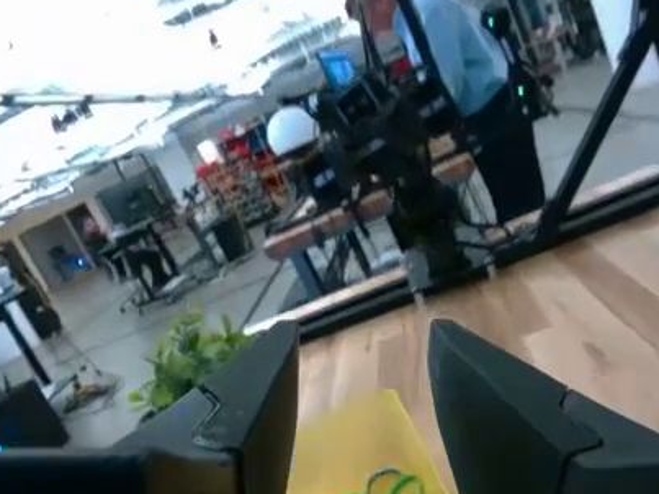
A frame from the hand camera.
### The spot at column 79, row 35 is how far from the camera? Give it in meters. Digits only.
4.695

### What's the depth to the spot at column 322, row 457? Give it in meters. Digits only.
0.450

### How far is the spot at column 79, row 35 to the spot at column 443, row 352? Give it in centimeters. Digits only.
546.1

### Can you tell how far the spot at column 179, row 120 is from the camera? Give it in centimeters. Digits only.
501.0

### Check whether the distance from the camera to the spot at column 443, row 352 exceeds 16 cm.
no

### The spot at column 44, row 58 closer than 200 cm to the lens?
no

